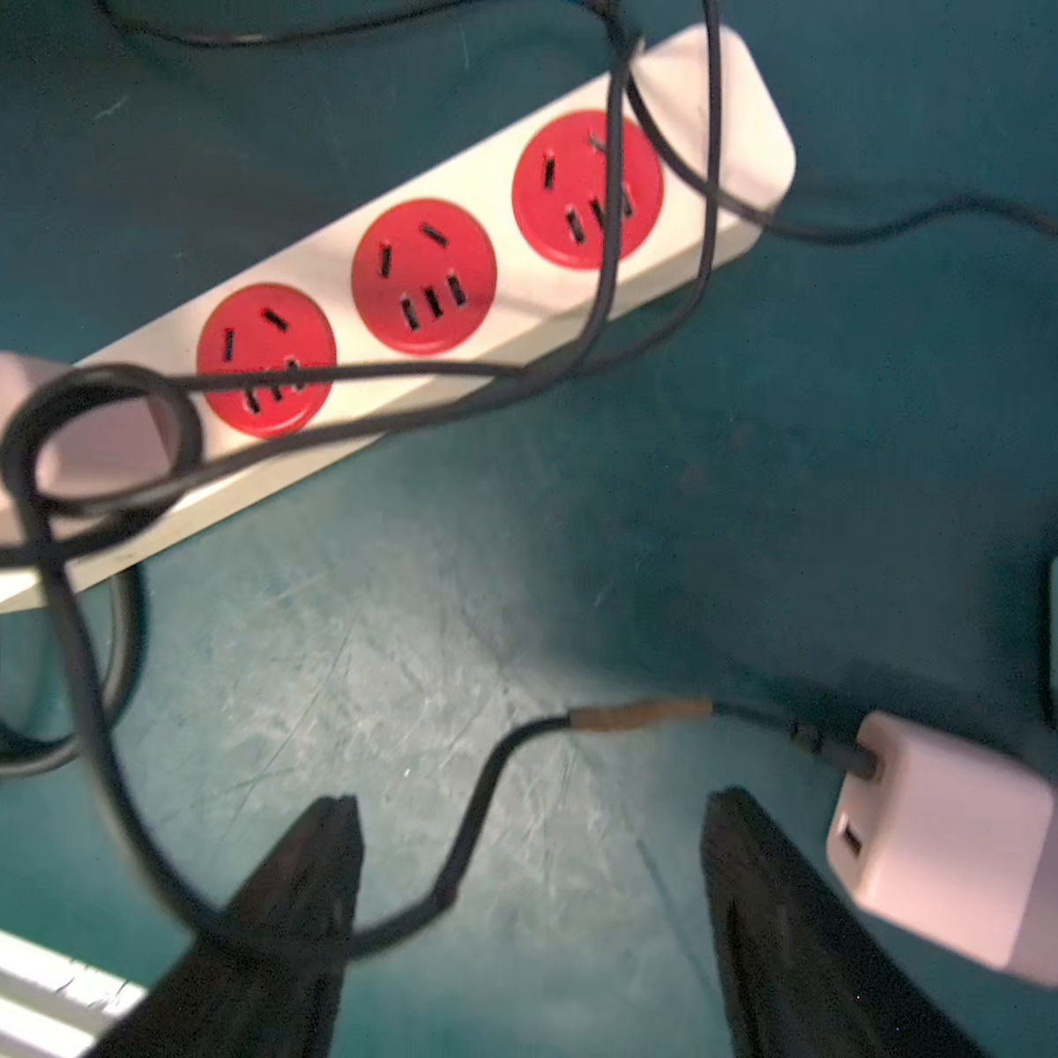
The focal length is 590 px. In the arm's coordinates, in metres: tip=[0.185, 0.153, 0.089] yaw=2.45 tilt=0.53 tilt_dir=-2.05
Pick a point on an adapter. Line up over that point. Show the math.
Adapter: at (964, 850)
Where the gripper would land: (567, 700)
Offset right in the image ≈ 0.092 m
Offset up in the image ≈ -0.022 m
Image right, in the arm's axes = (cos(yaw), sin(yaw)) = (cos(2.45), sin(2.45)) = (-0.770, 0.638)
Image up, in the arm's axes = (-sin(yaw), cos(yaw)) = (-0.638, -0.770)
Move = offset right · image right + offset up · image up = 0.092 · (-0.770, 0.638) + (-0.022) · (-0.638, -0.770) = (-0.057, 0.076) m
Goal = tip + move = (0.185, 0.153) + (-0.057, 0.076) = (0.128, 0.229) m
Distance to move = √((-0.057)² + 0.076²) = 0.095 m
Lined up already (within 0.02 m)? 0.095 ≥ 0.02, so no
